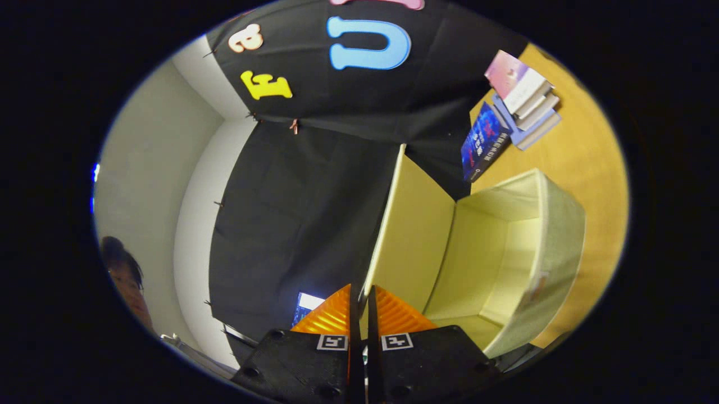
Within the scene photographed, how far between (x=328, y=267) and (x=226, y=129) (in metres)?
2.06

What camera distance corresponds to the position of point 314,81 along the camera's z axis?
719mm

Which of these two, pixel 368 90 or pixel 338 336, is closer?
pixel 338 336

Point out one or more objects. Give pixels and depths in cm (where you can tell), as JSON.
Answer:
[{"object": "blue book", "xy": [483, 143], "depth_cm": 42.1}, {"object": "storage box", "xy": [556, 236]}, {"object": "lit screen", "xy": [308, 303], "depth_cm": 73.3}, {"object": "wooden table", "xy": [590, 162]}]

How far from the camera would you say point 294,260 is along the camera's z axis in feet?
3.09

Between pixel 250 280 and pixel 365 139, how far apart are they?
126.1 centimetres

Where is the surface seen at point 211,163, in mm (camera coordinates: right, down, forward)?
(-1634, -564, 1394)

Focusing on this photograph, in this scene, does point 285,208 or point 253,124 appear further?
point 253,124

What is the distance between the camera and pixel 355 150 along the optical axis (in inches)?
42.94

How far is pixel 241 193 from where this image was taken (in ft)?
3.58

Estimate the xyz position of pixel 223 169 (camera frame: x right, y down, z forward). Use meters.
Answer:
(-1.351, -0.439, 1.349)

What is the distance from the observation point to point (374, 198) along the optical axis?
3.313 ft

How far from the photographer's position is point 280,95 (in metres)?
0.89

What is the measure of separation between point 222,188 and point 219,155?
19.61 inches

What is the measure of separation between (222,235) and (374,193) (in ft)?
3.56

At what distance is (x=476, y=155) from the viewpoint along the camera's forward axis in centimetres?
47.2

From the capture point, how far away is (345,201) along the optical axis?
39.97 inches
